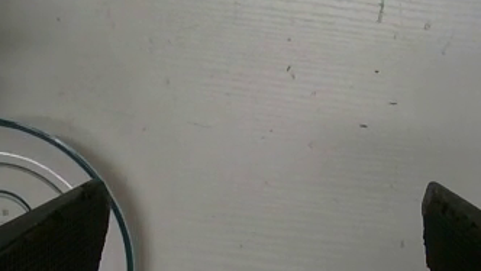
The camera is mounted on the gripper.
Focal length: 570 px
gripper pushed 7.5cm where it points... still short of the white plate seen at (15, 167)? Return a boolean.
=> true
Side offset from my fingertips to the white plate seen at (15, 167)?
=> left: 18.1cm
